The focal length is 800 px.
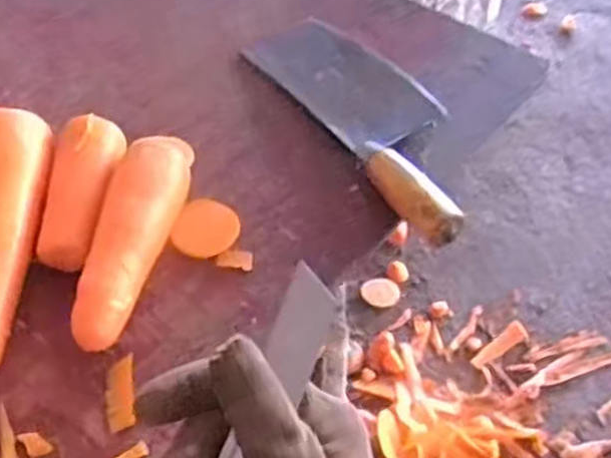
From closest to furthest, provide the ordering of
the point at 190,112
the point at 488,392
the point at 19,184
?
the point at 19,184 → the point at 190,112 → the point at 488,392

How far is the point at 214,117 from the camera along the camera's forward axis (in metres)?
0.65

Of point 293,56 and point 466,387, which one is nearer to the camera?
point 293,56

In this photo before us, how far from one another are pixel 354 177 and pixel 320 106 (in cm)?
7.7

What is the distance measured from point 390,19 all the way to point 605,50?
1.945 feet

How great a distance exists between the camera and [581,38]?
122.1cm

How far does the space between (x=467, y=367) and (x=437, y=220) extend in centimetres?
38.6

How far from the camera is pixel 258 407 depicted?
0.983ft

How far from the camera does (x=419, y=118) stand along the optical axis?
24.51 inches

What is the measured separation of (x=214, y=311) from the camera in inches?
21.14

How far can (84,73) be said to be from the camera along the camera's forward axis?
2.283 ft

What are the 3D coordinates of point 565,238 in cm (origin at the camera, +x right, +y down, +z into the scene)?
(32.2, 1.3, 101.5)

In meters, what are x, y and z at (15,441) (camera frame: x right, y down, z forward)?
(-0.181, 0.132, 0.480)

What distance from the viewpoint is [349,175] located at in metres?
0.60

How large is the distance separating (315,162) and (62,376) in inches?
9.60

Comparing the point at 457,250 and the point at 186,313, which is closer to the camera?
the point at 186,313

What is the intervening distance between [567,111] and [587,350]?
14.73 inches

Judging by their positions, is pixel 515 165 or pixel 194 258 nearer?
pixel 194 258

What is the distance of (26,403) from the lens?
50.0cm

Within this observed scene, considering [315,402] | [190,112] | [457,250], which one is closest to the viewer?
[315,402]

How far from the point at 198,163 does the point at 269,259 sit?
0.12 metres

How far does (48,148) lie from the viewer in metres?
0.59

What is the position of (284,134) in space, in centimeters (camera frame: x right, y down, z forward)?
(-1.7, -7.3, 63.3)
